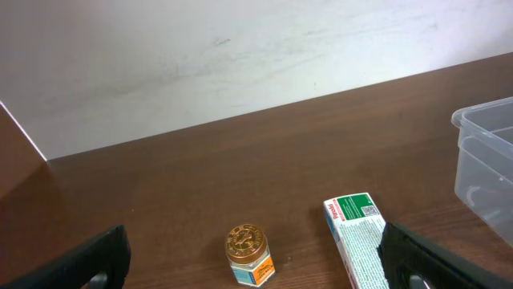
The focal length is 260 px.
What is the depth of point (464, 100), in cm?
46.6
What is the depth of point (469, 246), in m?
0.24
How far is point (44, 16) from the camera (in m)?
0.52
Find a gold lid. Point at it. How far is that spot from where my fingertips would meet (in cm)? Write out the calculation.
Where the fingertips would meet: pixel (254, 237), depth ≈ 9.5 cm
Gold lid: pixel (246, 240), depth ≈ 24.1 cm
Forward = object depth - fingertip depth = 24.1 - 9.5 = 14.6 cm
Right of the fingertips ≈ -0.9 cm
Down from the fingertips ≈ 5.4 cm
Distance = sqrt(forward^2 + right^2 + down^2) = sqrt(14.6^2 + (-0.9)^2 + 5.4^2) = 15.6 cm
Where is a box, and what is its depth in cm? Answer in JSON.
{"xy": [355, 220], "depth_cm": 26.3}
